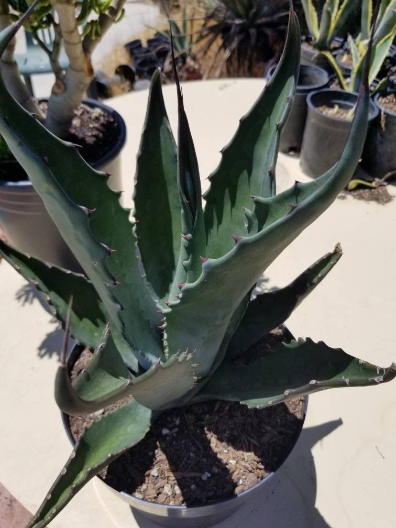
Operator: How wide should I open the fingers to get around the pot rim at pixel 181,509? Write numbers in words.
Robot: twenty-three centimetres
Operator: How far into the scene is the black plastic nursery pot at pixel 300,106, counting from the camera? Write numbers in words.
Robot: one hundred sixty-four centimetres
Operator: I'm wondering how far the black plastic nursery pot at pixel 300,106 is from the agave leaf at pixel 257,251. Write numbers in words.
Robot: one hundred thirteen centimetres
